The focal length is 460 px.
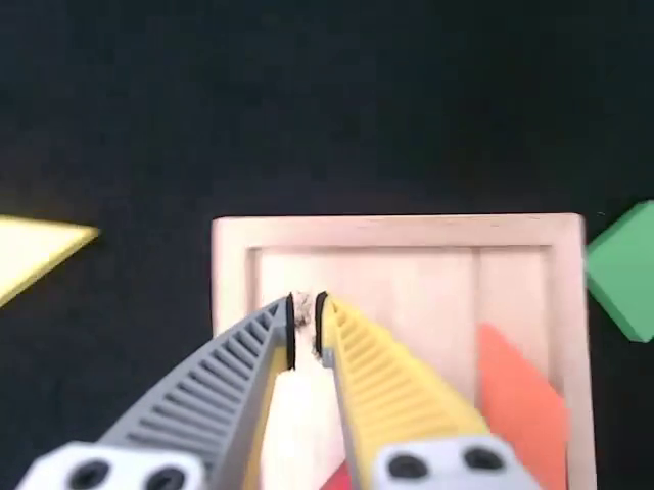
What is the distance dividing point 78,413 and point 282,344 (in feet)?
0.268

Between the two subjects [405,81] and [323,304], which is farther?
[405,81]

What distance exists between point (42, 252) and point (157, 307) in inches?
1.55

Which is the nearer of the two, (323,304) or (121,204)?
(323,304)

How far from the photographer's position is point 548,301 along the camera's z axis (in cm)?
16.4

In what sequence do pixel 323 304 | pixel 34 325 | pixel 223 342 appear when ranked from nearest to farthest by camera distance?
pixel 223 342
pixel 323 304
pixel 34 325

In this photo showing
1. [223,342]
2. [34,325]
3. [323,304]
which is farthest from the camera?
[34,325]

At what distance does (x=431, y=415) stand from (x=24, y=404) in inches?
5.23

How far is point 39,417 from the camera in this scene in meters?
0.150

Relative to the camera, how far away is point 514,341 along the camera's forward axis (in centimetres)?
16.2

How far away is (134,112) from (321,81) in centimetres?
6.6

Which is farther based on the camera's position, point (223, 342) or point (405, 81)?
point (405, 81)

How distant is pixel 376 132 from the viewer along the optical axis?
167mm

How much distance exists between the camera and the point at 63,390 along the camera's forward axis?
0.151 metres

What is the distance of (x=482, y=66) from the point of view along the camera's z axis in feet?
0.566

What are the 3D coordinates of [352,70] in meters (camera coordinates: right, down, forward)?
(0.013, -0.061, 0.168)

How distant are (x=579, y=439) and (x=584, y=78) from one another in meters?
0.131

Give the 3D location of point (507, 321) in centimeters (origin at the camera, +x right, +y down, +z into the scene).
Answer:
(6.7, 2.9, 16.3)

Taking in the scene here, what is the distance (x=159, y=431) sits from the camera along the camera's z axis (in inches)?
3.28

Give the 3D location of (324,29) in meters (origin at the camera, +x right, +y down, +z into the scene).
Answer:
(0.003, -0.076, 0.169)

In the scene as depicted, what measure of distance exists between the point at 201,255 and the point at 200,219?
0.040ft

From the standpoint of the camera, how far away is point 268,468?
15.3cm

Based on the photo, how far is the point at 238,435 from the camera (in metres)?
0.085
